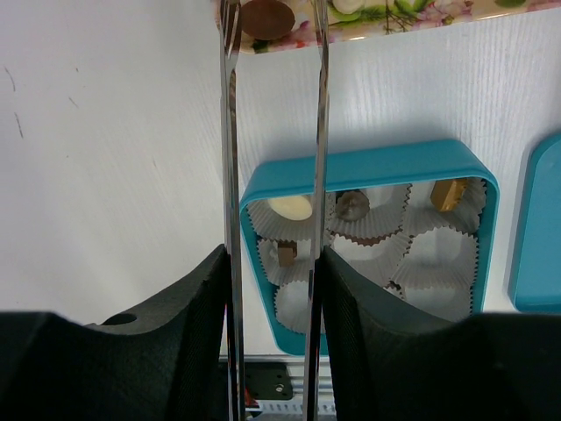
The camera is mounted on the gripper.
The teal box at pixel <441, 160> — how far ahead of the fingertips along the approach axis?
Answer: 3.9 in
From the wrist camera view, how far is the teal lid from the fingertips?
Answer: 12.4 in
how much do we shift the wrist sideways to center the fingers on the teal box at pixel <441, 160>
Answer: Right: 4.6 in
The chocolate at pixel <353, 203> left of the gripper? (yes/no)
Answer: No
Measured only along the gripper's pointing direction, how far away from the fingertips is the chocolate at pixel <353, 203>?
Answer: 4.2 in
